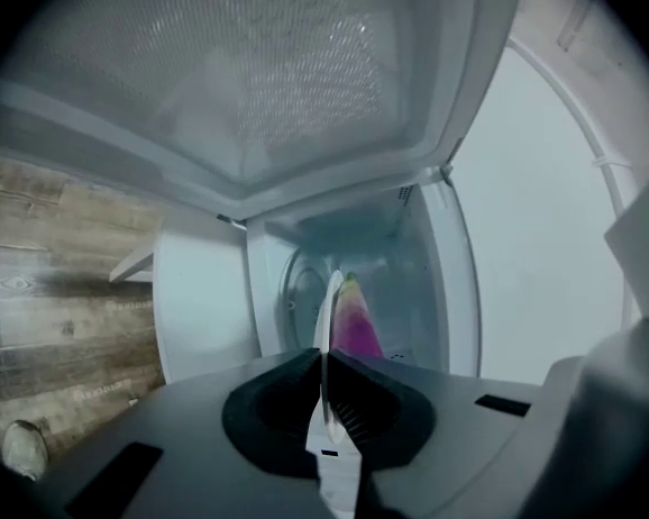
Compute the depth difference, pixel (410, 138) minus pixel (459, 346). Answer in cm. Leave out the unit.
-2.1
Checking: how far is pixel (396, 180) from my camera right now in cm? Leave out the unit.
17.4
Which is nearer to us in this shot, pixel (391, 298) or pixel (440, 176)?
pixel (440, 176)
